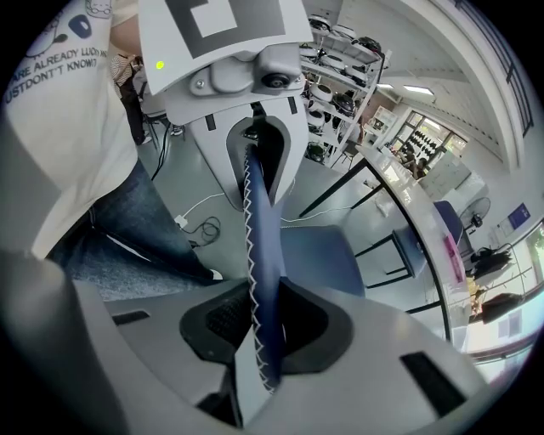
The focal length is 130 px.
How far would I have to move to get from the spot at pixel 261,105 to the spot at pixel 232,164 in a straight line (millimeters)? 55 millimeters
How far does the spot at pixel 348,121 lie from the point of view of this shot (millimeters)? 1220 millimeters
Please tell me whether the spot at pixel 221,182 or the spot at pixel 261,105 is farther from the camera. The spot at pixel 221,182
